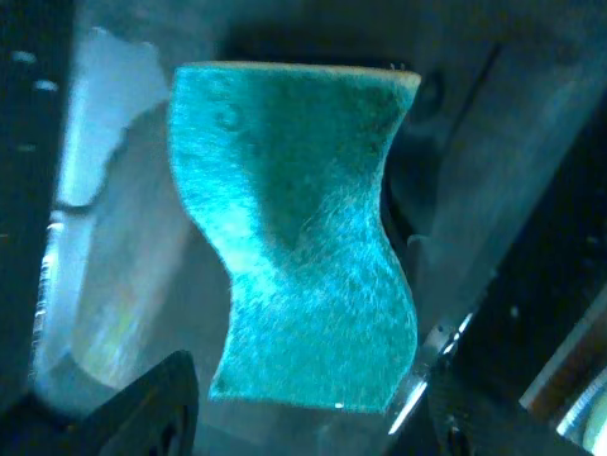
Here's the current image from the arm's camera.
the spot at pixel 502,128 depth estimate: 13 centimetres.
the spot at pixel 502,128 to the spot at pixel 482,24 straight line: 3 centimetres.
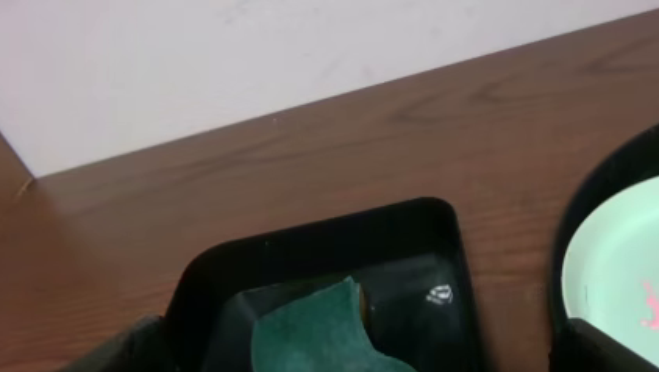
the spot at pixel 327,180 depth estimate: 47 centimetres.
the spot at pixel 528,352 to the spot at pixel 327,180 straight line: 25 centimetres.
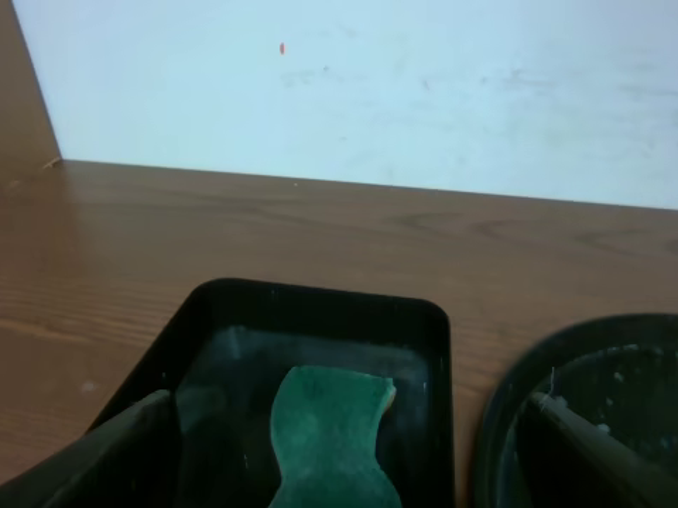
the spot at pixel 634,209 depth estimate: 56 centimetres.
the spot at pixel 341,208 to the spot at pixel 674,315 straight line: 35 centimetres.
